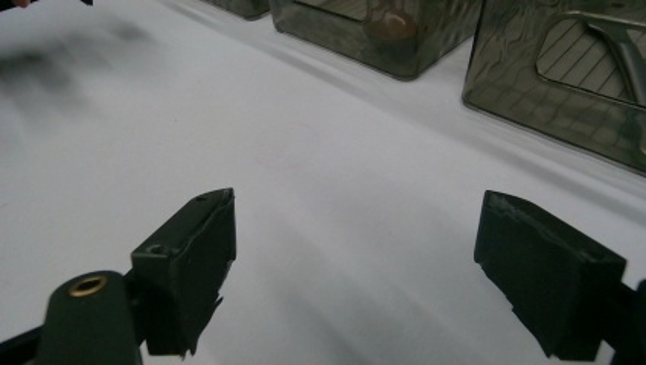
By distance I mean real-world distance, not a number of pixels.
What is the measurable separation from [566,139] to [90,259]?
0.243 meters

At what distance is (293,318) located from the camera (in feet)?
0.418

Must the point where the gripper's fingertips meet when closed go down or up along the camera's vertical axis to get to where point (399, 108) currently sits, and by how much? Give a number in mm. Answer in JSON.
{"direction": "up", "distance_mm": 52}

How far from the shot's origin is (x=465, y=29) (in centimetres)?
23.7

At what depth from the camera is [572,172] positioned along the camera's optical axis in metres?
0.157

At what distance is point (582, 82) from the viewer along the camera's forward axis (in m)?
0.199

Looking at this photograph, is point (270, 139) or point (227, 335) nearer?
point (227, 335)

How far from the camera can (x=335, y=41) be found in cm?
24.7

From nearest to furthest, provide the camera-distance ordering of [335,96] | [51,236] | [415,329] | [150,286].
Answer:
[150,286] < [415,329] < [51,236] < [335,96]

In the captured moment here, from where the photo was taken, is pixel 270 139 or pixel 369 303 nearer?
pixel 369 303

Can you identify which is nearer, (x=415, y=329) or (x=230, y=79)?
(x=415, y=329)

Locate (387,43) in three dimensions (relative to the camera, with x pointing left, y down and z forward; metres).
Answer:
(-0.042, -0.090, 0.213)

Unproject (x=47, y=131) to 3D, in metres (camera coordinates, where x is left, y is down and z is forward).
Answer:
(0.194, -0.036, 0.232)

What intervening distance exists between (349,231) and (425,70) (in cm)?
13.9

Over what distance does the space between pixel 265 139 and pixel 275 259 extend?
8.2 cm

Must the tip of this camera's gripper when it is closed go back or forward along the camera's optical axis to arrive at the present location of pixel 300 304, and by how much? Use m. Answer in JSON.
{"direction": "forward", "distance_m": 0.018}

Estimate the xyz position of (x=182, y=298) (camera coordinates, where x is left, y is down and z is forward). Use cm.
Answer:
(2.7, 2.3, 6.4)

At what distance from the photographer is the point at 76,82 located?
274mm

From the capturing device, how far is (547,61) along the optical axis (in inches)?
8.58

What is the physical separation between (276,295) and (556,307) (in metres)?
0.096

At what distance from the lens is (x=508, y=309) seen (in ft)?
0.394

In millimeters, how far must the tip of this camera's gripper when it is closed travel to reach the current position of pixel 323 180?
61

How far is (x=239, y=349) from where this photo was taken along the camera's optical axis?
0.122m

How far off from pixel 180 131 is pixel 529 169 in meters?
0.202

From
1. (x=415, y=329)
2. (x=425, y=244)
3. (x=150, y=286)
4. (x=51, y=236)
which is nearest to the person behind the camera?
(x=150, y=286)

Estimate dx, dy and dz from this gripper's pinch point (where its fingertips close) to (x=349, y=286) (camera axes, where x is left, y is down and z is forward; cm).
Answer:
(-0.2, 3.5, 2.1)

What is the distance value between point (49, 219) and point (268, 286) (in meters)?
0.132
